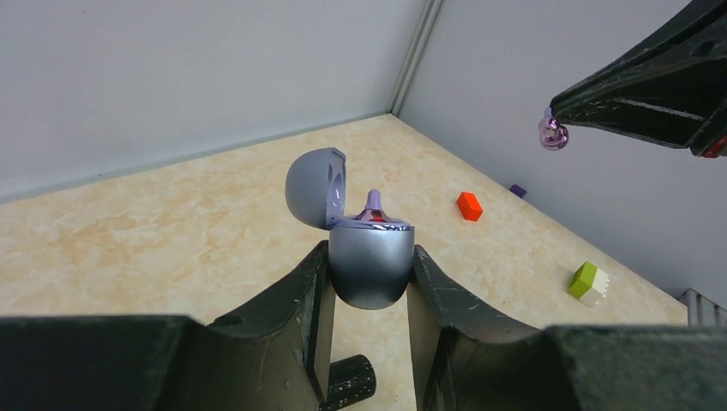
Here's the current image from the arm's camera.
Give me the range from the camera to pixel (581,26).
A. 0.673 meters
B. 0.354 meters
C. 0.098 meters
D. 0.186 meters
A
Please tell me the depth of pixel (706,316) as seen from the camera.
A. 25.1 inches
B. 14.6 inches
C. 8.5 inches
A
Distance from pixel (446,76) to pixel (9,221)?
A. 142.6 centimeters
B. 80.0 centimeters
B
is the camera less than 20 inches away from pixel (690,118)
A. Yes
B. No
A
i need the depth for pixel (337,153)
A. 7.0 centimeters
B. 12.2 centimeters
B
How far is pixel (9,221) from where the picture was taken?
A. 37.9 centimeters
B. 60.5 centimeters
A
